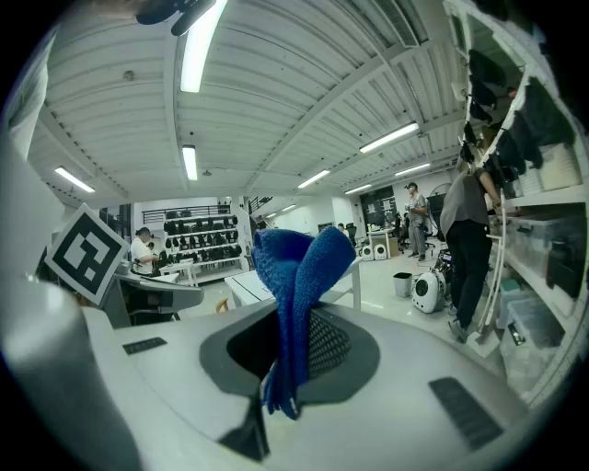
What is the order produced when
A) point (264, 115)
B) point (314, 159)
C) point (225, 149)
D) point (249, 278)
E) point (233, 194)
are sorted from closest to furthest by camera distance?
point (249, 278) → point (264, 115) → point (225, 149) → point (314, 159) → point (233, 194)

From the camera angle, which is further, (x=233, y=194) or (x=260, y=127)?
(x=233, y=194)

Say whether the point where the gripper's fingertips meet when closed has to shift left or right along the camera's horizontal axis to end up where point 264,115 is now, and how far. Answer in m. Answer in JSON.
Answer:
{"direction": "left", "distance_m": 0.457}

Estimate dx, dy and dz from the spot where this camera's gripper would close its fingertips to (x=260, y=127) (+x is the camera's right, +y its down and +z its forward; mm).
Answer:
(-564, -1786, 1827)

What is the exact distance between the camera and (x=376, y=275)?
2.377 metres

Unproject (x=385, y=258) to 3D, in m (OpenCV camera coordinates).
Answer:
(2.357, 0.700, 3.252)

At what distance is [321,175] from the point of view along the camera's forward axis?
321.2cm

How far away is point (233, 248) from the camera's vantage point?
3.616 meters

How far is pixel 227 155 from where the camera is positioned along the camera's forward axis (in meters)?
2.505

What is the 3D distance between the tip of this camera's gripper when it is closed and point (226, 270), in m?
4.385

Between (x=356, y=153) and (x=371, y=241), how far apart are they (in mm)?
2346

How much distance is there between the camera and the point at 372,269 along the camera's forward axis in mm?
2708

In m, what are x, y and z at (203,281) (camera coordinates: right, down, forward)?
(-2.539, 1.375, 3.318)

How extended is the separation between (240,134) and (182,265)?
2597 millimetres

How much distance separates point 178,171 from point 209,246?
1970mm

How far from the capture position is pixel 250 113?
5.243ft

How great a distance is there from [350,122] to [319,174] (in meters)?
1.380

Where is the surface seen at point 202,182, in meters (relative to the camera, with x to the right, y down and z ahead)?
(-2.573, -1.386, 3.319)

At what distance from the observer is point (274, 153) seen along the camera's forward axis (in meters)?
2.636

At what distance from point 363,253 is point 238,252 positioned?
3.422 m

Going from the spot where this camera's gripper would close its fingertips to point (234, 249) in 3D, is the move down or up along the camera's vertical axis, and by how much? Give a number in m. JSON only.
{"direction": "down", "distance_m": 0.426}

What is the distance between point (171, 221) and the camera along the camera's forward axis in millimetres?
2780

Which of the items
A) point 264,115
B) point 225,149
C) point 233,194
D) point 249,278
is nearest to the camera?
point 249,278

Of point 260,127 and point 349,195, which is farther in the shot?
point 349,195

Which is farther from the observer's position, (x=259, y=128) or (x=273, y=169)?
(x=273, y=169)

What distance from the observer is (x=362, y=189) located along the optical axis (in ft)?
15.965

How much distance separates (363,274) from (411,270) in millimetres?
938
